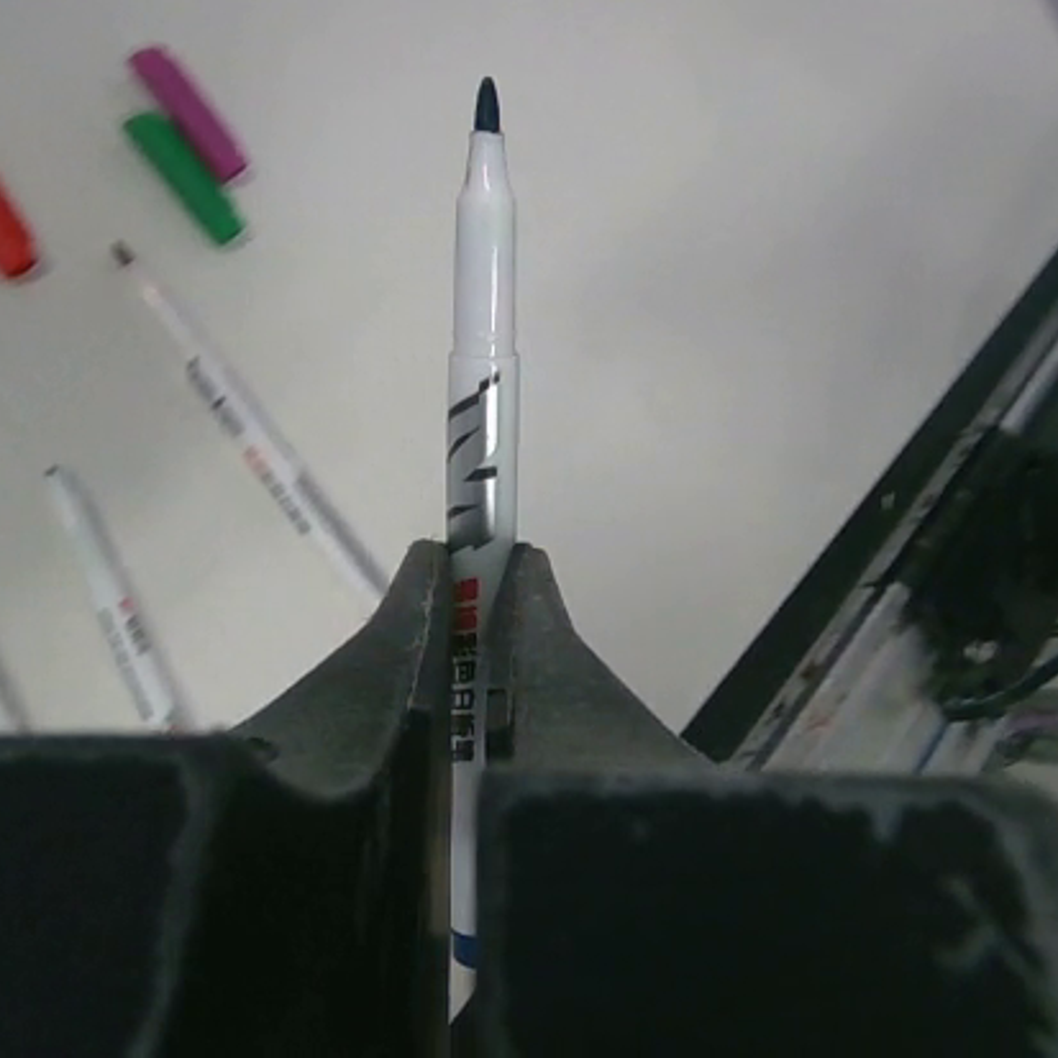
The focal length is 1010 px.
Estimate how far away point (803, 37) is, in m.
0.450
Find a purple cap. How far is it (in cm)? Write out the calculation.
Pixel: (154, 65)
Endpoints: (142, 49), (238, 173)
Size in the image = sqrt((238 - 142)^2 + (173 - 49)^2) = 157 px
Real size: about 4.3 cm
Distance = focal length * real size / size in the image = 1010 * 4.3 / 157 = 27.7 cm
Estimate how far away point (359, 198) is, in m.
0.323
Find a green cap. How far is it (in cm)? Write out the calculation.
Pixel: (149, 129)
Endpoints: (136, 112), (237, 238)
Size in the image = sqrt((237 - 136)^2 + (238 - 112)^2) = 161 px
Real size: about 4.4 cm
Distance = focal length * real size / size in the image = 1010 * 4.4 / 161 = 27.6 cm
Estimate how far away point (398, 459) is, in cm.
31.6
